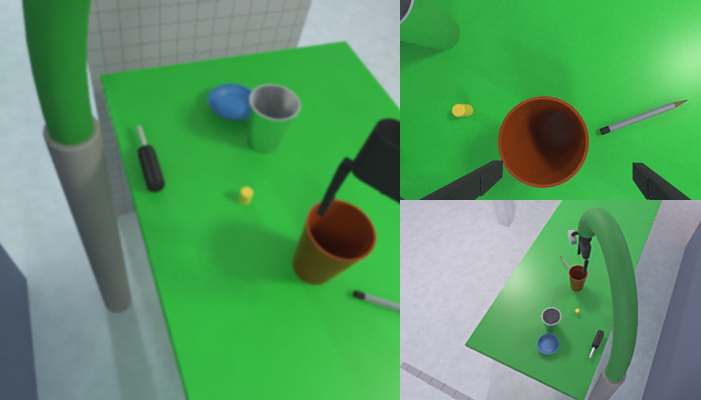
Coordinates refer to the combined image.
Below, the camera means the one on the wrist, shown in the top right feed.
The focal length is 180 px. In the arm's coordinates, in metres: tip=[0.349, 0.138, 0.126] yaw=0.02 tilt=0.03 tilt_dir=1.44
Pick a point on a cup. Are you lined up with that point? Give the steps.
Cup: pixel (543, 142)
Going straight down, the gripper lands at: (573, 144)
Offset right in the picture: about -0.044 m
Offset up in the picture: about -0.002 m
Picture right, in the arm's axes = (cos(yaw), sin(yaw)) = (cos(0.02), sin(0.02)) = (1.000, 0.020)
Picture up, in the arm's axes = (-sin(yaw), cos(yaw)) = (-0.020, 1.000)
Move = offset right * picture right + offset up * picture up = -0.044 * (1.000, 0.020) + (-0.002) * (-0.020, 1.000) = (-0.044, -0.003) m
Target = tip + move = (0.349, 0.138) + (-0.044, -0.003) = (0.305, 0.135) m
Length of the move = sqrt((-0.044)^2 + (-0.003)^2) = 0.044 m
Lined up (within 0.02 m)? 0.044 >= 0.02, so no
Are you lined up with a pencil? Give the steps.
Pencil: pixel (640, 117)
Going straight down, the gripper lands at: (573, 144)
Offset right in the picture: about 0.098 m
Offset up in the picture: about 0.036 m
Picture right, in the arm's axes = (cos(yaw), sin(yaw)) = (cos(0.02), sin(0.02)) = (1.000, 0.020)
Picture up, in the arm's axes = (-sin(yaw), cos(yaw)) = (-0.020, 1.000)
Move = offset right * picture right + offset up * picture up = 0.098 * (1.000, 0.020) + 0.036 * (-0.020, 1.000) = (0.097, 0.038) m
Target = tip + move = (0.349, 0.138) + (0.097, 0.038) = (0.446, 0.176) m
Length of the move = sqrt(0.097^2 + 0.038^2) = 0.104 m
Lined up (within 0.02 m)? 0.104 >= 0.02, so no
